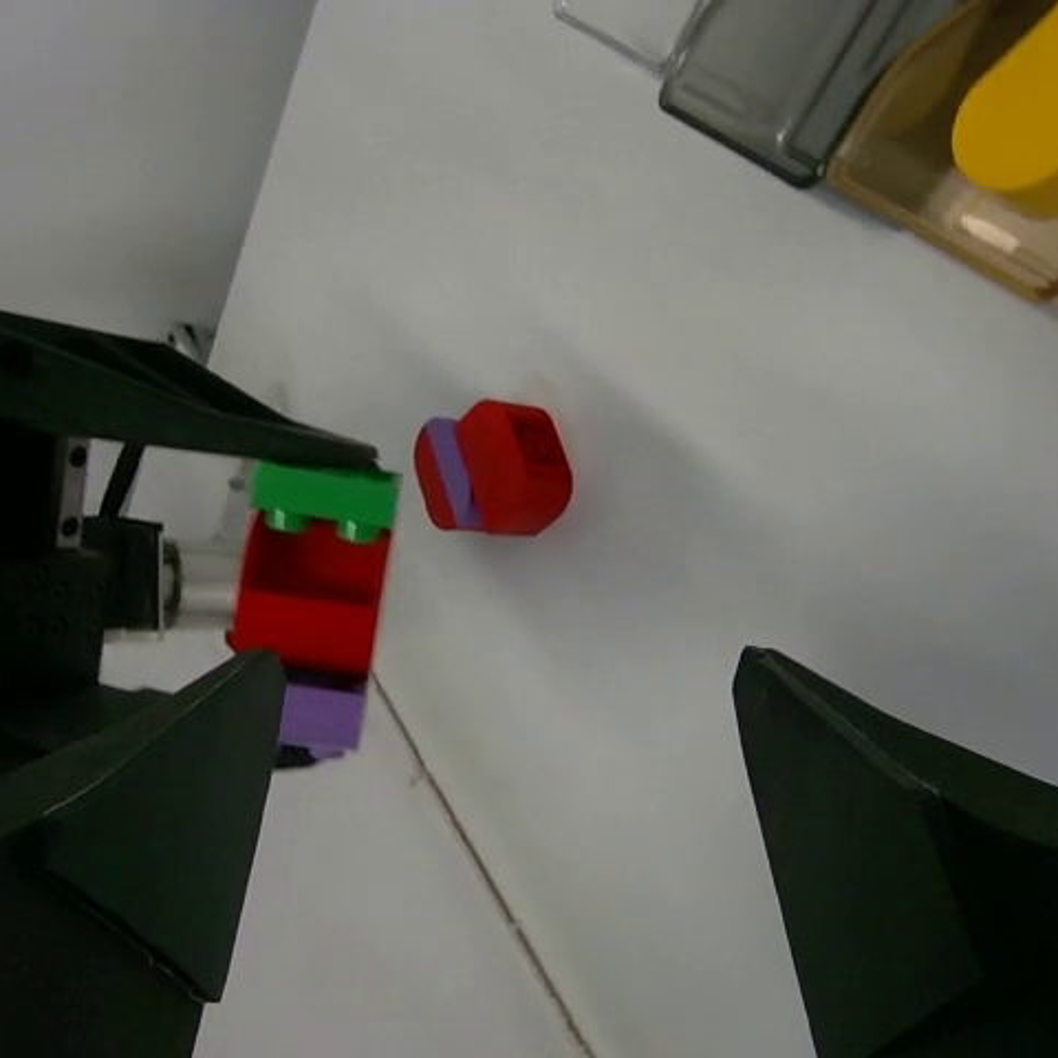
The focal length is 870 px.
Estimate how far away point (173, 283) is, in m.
0.823
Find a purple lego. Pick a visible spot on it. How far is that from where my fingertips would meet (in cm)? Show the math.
Where the fingertips would meet: at (508, 665), depth ≈ 14.9 cm
Purple lego: at (444, 428), depth ≈ 45.2 cm
Forward = object depth - fingertip depth = 45.2 - 14.9 = 30.3 cm
Right of the fingertips ≈ -3.9 cm
Down from the fingertips ≈ -7.9 cm
Distance = √(forward² + right² + down²) = √(30.3² + (-3.9)² + (-7.9)²) = 31.6 cm
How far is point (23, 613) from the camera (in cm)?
22.6
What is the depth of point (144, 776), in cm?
9.2
